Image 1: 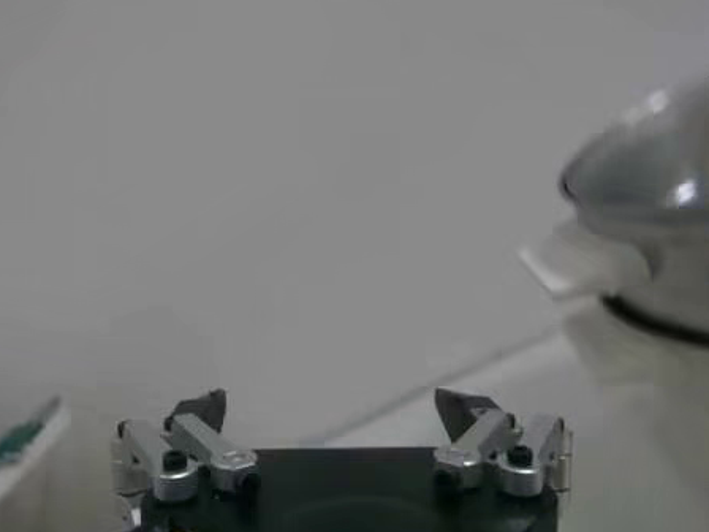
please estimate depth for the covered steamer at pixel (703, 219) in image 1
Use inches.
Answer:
It's 9.1 in away.
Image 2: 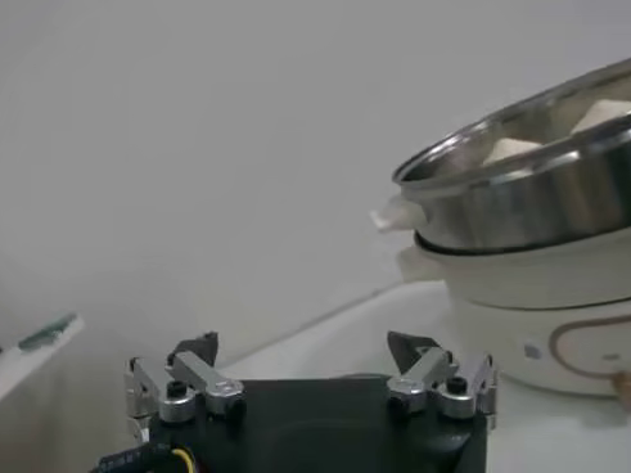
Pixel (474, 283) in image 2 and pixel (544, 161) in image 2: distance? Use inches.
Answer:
The distance is about 5.2 in.
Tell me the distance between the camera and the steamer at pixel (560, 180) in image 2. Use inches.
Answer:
Around 12.0 in.
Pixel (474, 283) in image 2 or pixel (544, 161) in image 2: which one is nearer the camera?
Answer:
Pixel (544, 161) in image 2, I think.
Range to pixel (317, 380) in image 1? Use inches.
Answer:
Pixel (317, 380) in image 1 sits about 24.8 in away.
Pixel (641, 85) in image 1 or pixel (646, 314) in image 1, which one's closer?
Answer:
Should be pixel (646, 314) in image 1.
